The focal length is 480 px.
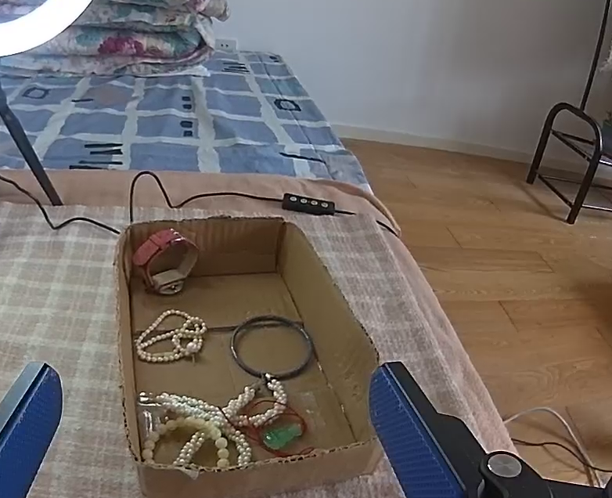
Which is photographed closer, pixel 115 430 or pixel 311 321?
pixel 115 430

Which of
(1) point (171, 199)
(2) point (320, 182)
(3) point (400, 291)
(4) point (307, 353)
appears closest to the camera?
(4) point (307, 353)

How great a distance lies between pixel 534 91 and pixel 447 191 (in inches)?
29.96

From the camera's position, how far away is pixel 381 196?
1.498m

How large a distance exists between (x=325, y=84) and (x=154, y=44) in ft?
2.611

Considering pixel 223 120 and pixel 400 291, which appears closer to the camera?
pixel 400 291

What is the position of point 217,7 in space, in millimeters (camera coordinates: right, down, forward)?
(-199, -600, 1076)

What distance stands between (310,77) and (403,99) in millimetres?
386

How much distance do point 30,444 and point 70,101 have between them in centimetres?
97.8

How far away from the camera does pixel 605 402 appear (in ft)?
2.909

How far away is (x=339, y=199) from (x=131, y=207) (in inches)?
11.49

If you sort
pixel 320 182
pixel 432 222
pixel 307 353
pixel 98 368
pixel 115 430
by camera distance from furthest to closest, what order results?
pixel 432 222 → pixel 320 182 → pixel 307 353 → pixel 98 368 → pixel 115 430

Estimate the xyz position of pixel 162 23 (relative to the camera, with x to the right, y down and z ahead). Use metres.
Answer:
(-0.334, -0.557, 1.052)

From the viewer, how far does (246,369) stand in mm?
380

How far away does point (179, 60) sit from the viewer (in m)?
1.137

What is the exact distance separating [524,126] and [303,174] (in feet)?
5.306

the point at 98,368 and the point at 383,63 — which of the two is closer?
the point at 98,368

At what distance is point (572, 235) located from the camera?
5.069 feet

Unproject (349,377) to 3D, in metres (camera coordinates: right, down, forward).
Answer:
(0.036, 0.100, 0.367)

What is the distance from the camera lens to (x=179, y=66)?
3.772ft

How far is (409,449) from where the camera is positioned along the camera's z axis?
0.094m

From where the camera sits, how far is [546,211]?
1.653 m

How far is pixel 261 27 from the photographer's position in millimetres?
1570
